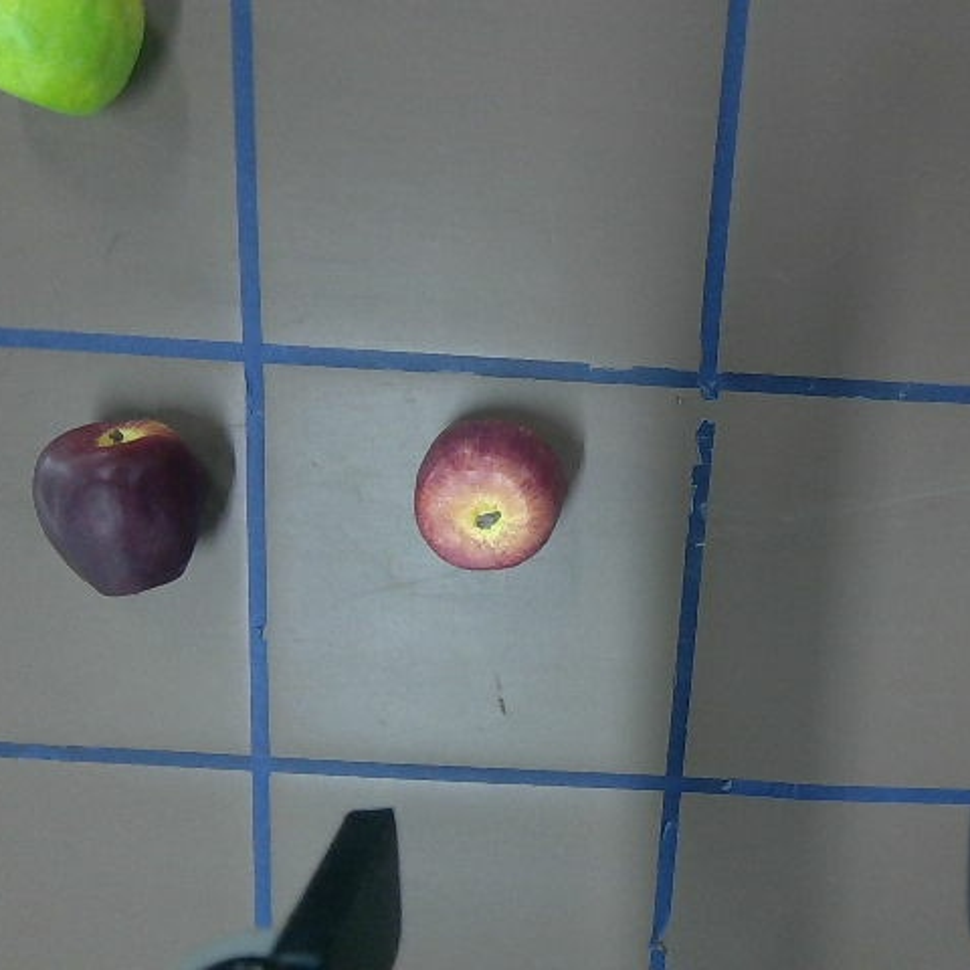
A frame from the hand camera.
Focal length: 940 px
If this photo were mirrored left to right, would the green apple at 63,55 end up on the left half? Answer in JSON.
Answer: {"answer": "no"}
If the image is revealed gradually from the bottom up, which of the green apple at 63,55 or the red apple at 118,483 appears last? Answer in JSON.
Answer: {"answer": "the green apple"}
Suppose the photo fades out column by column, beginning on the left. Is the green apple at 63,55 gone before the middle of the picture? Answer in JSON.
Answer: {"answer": "yes"}
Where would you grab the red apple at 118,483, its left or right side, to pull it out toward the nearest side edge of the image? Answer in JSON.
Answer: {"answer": "left"}
